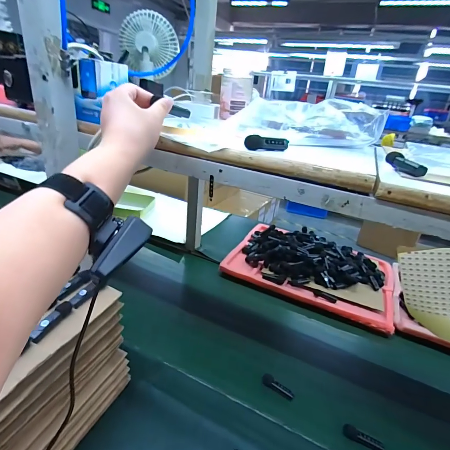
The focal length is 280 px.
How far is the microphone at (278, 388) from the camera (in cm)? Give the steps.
Edges: (262, 376), (292, 400)
Real size across the line of sight ~ 7.6 cm
Apparent size = sqrt((292 - 262)**2 + (400 - 376)**2) = 38 px
Depth = focal length * real size / apparent size = 280 * 7.6 / 38 = 56.0 cm
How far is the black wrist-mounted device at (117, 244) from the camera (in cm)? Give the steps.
Edges: (140, 218), (91, 272)
Real size across the line of sight ~ 7.2 cm
Apparent size = sqrt((140 - 91)**2 + (272 - 218)**2) = 73 px
Depth = focal length * real size / apparent size = 280 * 7.2 / 73 = 27.6 cm
